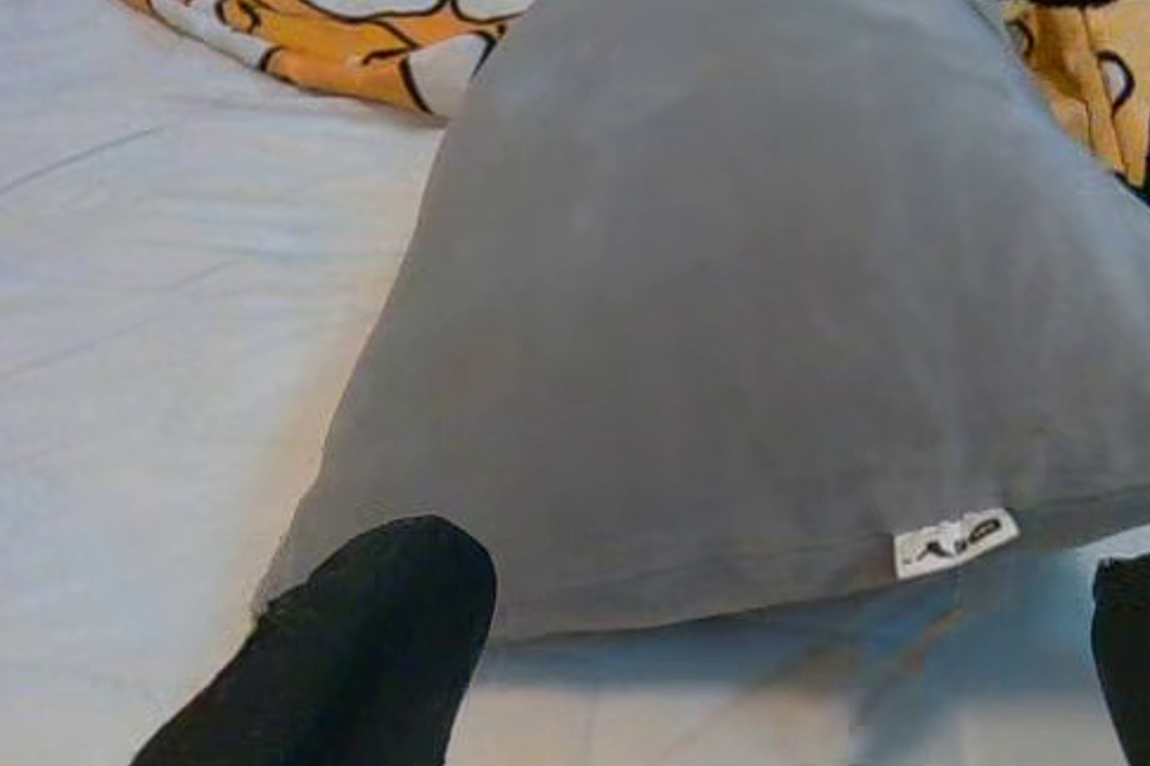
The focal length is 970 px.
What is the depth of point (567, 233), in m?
0.261
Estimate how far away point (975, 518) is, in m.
0.233
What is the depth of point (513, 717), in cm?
29.7
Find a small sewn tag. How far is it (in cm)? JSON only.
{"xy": [959, 539], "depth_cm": 23.2}
